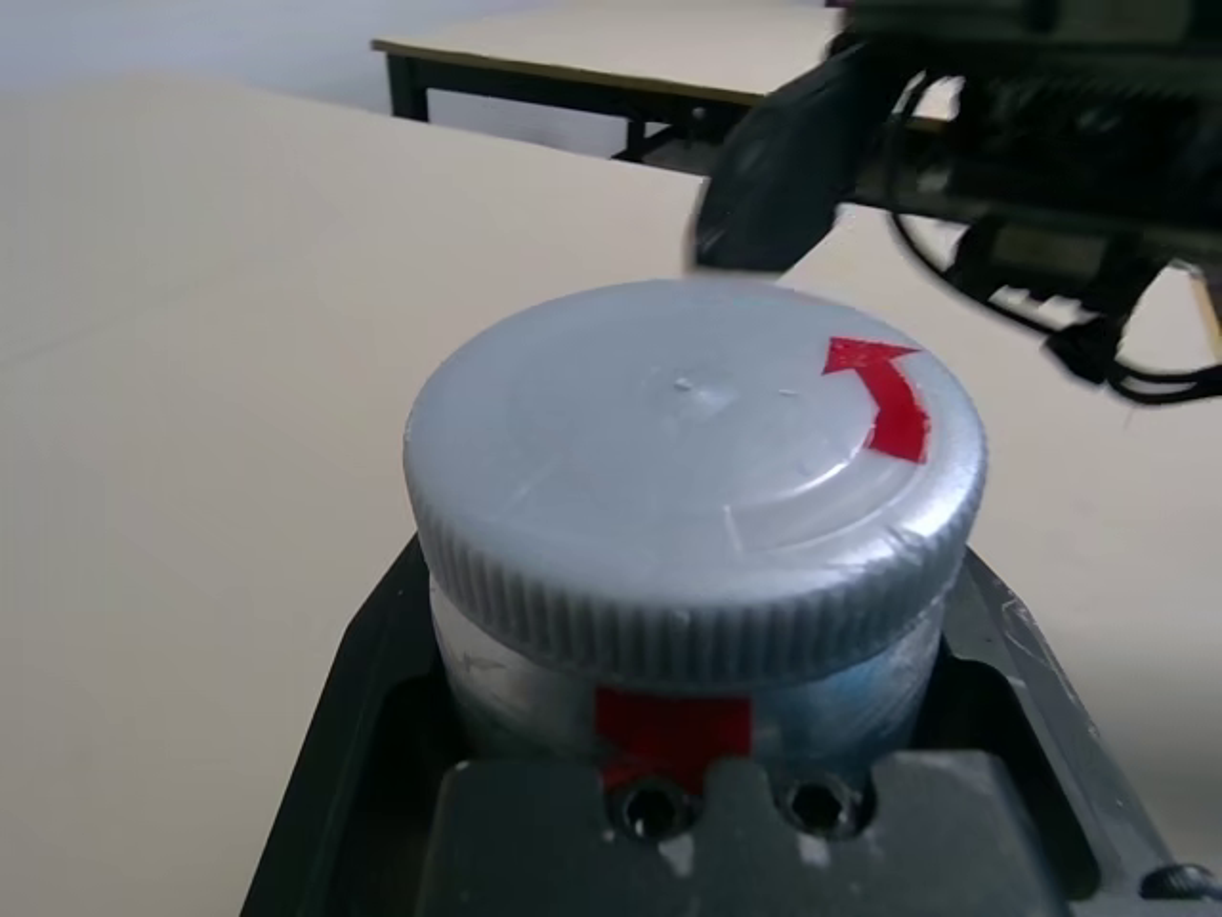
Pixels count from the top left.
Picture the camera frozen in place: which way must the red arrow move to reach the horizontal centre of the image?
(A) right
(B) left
B
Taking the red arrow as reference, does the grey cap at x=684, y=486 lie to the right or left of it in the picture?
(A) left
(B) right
A
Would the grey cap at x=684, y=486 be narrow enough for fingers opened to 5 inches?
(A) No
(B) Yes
B
